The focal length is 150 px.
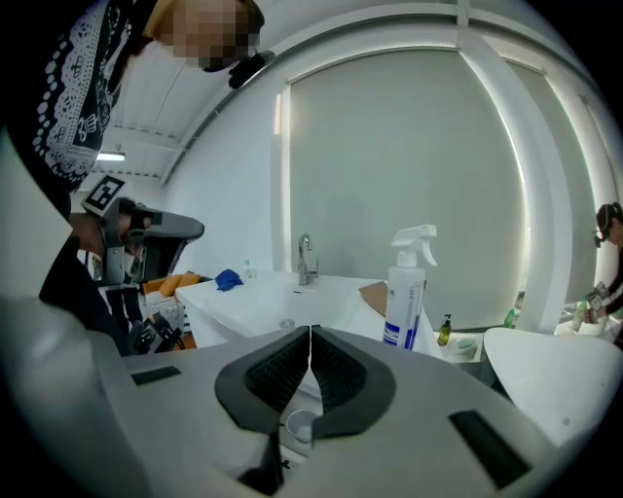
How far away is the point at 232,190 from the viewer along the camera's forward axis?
3.574 ft

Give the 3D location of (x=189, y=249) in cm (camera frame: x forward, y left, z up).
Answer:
(165.8, 166.4, 5.8)

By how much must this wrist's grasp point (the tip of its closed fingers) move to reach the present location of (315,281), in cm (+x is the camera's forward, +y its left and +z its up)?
(62.5, -3.1, -8.9)

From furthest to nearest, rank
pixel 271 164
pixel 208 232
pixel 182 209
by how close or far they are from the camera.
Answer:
1. pixel 182 209
2. pixel 208 232
3. pixel 271 164

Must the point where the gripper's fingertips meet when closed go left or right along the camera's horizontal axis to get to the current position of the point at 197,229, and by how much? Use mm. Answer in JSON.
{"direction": "left", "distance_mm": 167}

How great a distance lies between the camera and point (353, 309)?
1.614ft

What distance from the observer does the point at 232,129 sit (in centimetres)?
109.8

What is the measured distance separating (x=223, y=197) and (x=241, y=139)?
1.811 feet

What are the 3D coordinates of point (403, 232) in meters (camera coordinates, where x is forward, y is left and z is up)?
(0.218, -0.153, 0.035)

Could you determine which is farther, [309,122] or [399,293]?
[309,122]

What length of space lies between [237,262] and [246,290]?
48.3 cm

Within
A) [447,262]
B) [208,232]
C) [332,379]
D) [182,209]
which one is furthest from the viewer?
[182,209]

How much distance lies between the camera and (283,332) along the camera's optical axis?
0.307 ft

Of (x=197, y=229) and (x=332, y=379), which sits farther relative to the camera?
(x=197, y=229)

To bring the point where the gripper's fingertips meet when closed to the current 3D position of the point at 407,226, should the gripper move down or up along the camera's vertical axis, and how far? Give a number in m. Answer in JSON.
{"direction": "up", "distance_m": 0.202}

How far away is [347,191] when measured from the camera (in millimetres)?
826

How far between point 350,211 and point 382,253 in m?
0.30

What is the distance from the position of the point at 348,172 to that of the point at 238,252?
97.3 centimetres

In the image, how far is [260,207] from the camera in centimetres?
93.4

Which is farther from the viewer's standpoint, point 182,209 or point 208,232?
point 182,209

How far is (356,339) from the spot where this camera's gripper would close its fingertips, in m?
0.04

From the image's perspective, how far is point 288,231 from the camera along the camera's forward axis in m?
1.03

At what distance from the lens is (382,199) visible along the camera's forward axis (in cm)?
74.2

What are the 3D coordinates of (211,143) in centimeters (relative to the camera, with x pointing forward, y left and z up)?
(130.4, 119.3, 132.7)

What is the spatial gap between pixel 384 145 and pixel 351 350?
1.01 metres

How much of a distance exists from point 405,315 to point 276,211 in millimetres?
911

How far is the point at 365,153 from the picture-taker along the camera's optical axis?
0.75 m
